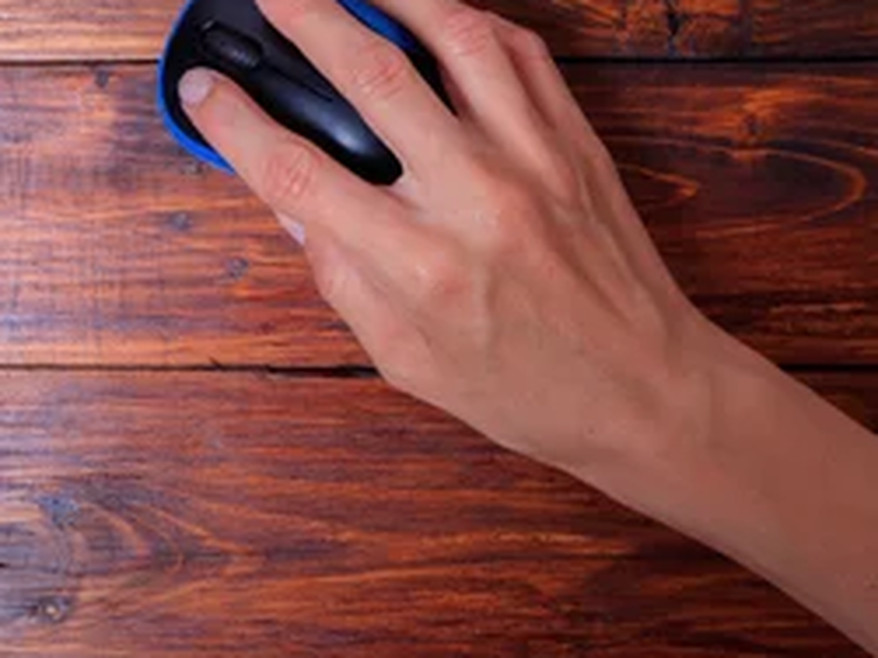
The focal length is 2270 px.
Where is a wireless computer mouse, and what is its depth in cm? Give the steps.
Position in the image: (278, 71)
Edge pixels: (173, 26), (442, 96)
Apparent size = sqrt((442 - 173)^2 + (96 - 26)^2) = 278 px
True size ≈ 7.8 cm
Depth = focal length * true size / apparent size = 2270 * 7.8 / 278 = 63.7 cm
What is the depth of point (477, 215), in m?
0.612
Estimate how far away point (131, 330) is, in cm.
68.9
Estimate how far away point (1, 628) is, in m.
0.694
